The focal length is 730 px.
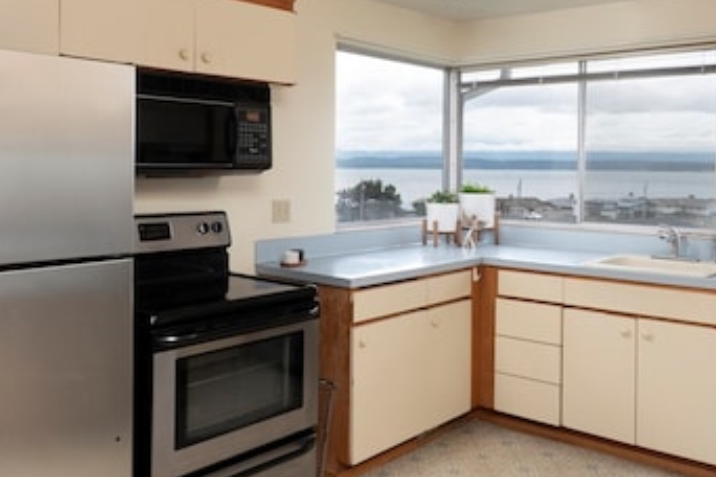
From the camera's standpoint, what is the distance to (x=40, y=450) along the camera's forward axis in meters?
1.98

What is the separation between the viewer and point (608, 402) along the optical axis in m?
3.35

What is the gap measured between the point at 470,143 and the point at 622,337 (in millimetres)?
1714

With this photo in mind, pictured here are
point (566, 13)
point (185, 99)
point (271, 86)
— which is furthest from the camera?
point (566, 13)

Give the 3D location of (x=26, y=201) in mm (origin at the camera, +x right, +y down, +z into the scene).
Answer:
(-828, -97, 1885)

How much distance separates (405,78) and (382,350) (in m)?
1.79

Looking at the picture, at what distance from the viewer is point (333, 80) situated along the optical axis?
3645 mm

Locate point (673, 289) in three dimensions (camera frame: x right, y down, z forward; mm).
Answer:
(1362, 219, 3116)

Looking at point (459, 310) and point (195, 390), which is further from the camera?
point (459, 310)

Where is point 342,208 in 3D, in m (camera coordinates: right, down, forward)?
(-0.08, -0.17, 3.89)

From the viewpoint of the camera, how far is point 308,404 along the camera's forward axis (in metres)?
2.86

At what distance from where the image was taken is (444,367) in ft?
11.6

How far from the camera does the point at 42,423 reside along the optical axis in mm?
1971

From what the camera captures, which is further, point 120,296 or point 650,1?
point 650,1

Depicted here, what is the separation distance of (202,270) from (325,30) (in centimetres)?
139

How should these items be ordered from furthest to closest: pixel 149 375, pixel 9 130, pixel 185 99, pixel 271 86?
pixel 271 86
pixel 185 99
pixel 149 375
pixel 9 130

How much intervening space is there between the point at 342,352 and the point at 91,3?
64.3 inches

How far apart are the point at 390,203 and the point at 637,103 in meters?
1.47

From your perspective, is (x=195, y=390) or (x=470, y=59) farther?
(x=470, y=59)

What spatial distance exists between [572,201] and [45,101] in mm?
3041

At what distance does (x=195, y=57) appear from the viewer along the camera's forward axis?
2.69 meters

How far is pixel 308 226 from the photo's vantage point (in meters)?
3.58

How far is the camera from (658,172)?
3801 millimetres
